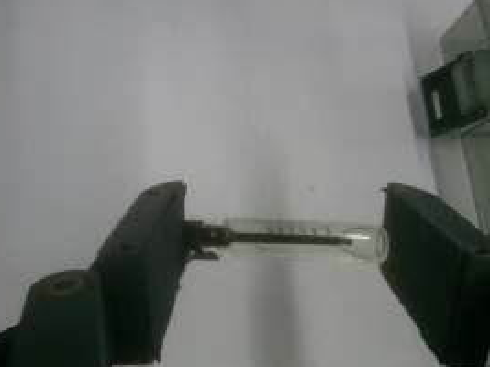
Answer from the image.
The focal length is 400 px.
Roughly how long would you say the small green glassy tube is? Around 39 mm, longest side.
